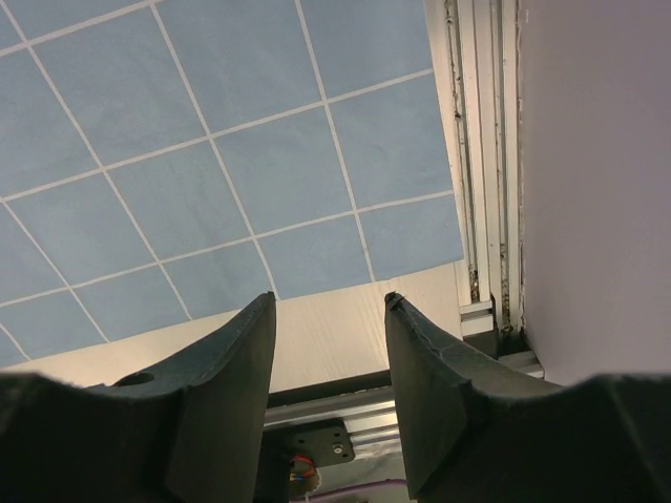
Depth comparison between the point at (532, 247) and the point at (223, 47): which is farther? the point at (532, 247)
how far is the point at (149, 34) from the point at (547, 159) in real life 28.7cm
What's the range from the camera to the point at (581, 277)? 30.5cm
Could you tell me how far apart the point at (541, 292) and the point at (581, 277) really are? 7.8cm
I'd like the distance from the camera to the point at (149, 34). 24.5cm
